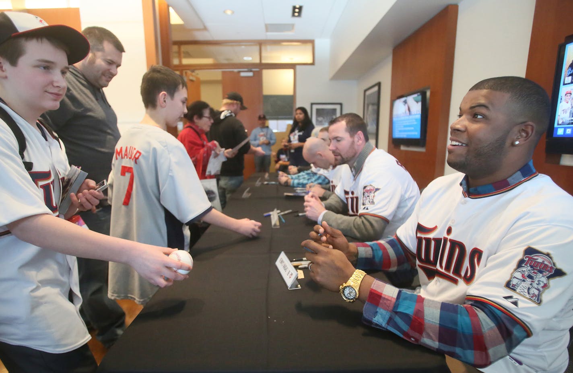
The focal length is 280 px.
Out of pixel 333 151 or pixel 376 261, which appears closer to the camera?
pixel 376 261

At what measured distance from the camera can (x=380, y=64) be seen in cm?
449

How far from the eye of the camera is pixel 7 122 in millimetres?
699

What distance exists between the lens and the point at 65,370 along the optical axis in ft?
2.37

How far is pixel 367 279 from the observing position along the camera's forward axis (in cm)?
73

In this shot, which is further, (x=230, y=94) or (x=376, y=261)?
(x=230, y=94)

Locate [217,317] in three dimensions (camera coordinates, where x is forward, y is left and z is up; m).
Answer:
(0.74, 0.18, -0.35)

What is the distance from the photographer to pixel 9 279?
65cm

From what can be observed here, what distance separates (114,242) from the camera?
673mm

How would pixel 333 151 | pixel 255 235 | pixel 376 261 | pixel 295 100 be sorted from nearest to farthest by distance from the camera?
pixel 376 261 → pixel 255 235 → pixel 333 151 → pixel 295 100

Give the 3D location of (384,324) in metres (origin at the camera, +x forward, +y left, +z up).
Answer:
(0.67, -0.24, -0.33)

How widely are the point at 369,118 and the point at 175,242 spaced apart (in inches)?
180

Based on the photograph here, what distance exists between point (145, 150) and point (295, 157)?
3690 mm

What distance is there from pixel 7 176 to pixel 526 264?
3.78ft

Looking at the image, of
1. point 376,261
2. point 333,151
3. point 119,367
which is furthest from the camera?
point 333,151

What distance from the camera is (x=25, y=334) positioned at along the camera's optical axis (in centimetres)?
67

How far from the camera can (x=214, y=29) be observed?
5.15 meters

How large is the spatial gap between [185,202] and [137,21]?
2.80m

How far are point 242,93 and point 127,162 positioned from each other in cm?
537

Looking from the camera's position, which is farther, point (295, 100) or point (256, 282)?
point (295, 100)

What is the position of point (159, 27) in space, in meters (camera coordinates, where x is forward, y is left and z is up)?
(3.23, 1.47, 1.85)

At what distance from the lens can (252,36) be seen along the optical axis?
557cm

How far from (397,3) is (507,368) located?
104 inches
